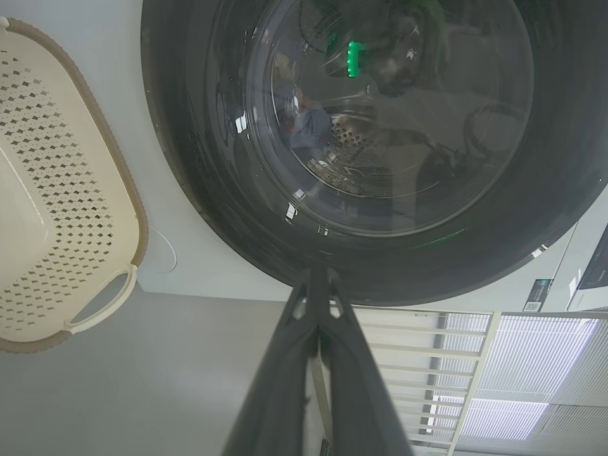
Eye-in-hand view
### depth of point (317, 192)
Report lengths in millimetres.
387 millimetres

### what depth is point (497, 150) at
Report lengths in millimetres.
297 millimetres

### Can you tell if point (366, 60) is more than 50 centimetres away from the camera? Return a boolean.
false

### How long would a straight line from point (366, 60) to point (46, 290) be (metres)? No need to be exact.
0.45 metres

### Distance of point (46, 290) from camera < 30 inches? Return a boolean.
true

